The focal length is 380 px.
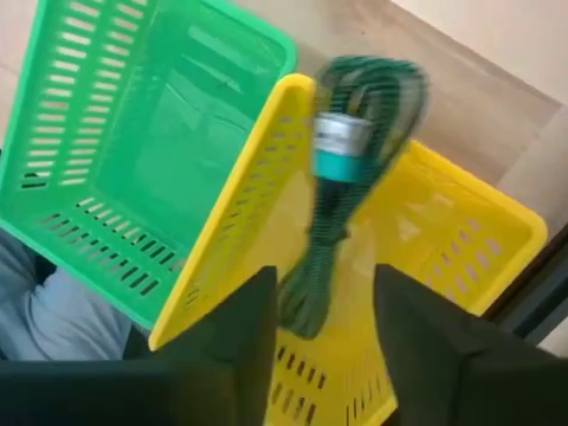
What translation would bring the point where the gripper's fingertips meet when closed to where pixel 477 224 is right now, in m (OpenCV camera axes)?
(0.076, -0.014, 0.065)

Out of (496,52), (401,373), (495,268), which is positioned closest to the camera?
(401,373)

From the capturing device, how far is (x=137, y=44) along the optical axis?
21.3 cm

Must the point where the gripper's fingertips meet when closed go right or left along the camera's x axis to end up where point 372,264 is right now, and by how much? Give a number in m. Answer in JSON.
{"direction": "right", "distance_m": 0.036}

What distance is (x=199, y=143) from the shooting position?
22.1 cm

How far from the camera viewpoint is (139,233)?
239 millimetres

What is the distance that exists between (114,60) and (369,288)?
0.617ft

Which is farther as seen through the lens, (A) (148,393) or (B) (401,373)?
(B) (401,373)

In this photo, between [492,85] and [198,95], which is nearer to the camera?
[492,85]

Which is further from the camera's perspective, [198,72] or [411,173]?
[198,72]

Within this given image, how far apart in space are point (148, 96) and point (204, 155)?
0.047 m

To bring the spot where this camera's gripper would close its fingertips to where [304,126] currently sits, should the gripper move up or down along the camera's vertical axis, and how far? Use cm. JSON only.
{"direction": "up", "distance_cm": 6.0}

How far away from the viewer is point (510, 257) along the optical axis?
0.139m

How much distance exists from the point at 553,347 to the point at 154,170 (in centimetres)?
24.1

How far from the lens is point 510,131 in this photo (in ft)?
0.577

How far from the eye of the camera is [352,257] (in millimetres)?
211

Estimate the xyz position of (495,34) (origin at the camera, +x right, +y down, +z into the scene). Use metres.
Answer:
(0.094, -0.079, 0.168)

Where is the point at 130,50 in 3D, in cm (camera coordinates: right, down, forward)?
(-8.5, -9.0, 21.3)

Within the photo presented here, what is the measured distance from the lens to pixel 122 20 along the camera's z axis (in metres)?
0.201

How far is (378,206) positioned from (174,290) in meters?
0.109

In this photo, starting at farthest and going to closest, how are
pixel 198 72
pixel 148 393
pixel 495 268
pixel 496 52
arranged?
pixel 198 72, pixel 496 52, pixel 495 268, pixel 148 393

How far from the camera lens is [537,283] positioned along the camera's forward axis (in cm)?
17.8

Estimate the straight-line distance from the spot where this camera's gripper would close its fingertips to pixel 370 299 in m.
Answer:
0.115

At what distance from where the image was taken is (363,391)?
19.2cm

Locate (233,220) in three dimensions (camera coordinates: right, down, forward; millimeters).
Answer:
(-23, 4, 177)

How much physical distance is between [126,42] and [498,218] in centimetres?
20.4
